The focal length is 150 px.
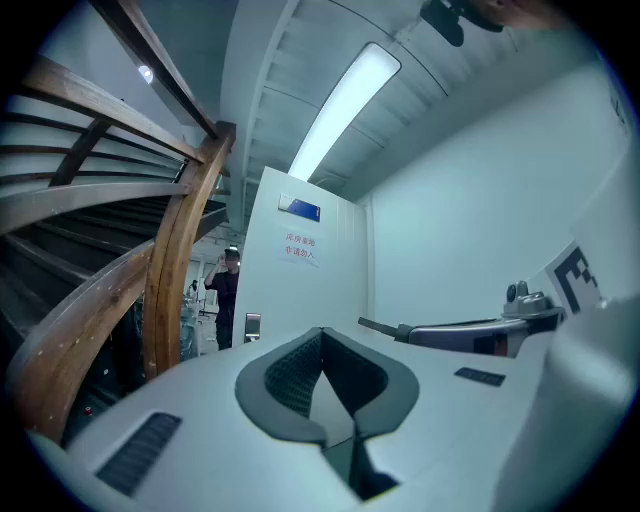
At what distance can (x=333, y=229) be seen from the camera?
3.413 feet

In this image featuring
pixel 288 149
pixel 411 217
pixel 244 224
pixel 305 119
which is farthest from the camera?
pixel 244 224

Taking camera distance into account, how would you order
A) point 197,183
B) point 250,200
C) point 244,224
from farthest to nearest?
1. point 244,224
2. point 250,200
3. point 197,183

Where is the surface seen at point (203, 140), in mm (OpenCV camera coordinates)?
(-747, -739, 676)

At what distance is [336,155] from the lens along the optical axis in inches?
52.32

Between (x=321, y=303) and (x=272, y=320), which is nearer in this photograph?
(x=272, y=320)

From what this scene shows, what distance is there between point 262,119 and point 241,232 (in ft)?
7.205

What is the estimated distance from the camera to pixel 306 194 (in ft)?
3.205

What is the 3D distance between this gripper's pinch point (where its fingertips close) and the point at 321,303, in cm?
81.3

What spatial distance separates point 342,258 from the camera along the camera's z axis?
103.4cm

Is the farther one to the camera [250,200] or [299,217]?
[250,200]

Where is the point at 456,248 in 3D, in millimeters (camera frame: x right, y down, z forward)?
(692, -37, 615)

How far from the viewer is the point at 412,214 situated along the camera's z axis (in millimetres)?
871

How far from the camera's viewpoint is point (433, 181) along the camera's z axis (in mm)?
748

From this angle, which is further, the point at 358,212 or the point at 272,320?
the point at 358,212

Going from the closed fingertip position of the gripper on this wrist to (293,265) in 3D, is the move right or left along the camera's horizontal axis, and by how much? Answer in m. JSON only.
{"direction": "left", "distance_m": 0.160}

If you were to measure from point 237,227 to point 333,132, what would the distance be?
7.823 ft

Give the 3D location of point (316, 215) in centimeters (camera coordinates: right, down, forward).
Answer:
(-2.7, -26.9, 98.5)

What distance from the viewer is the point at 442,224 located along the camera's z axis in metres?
0.693

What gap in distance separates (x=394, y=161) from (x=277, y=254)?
3.757 feet

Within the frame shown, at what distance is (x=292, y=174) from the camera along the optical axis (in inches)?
47.48

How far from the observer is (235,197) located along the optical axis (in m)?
1.697

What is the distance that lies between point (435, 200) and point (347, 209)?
627 millimetres

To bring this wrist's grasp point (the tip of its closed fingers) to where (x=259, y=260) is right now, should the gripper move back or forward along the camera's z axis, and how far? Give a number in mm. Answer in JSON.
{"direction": "forward", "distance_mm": 638}

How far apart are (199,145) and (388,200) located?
4.464ft

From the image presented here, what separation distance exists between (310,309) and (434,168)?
1164 millimetres

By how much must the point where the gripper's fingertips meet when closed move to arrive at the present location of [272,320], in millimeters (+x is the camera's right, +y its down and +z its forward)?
(-255, 281, 613)
